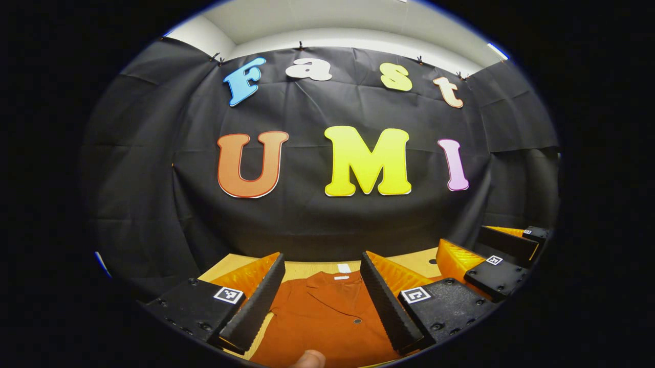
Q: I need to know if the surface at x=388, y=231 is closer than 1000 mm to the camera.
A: yes
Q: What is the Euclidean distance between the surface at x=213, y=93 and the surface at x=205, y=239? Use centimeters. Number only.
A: 82.5
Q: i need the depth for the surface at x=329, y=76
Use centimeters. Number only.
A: 55.7
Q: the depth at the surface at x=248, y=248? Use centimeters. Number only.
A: 59.4
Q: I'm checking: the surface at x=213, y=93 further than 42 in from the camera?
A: no
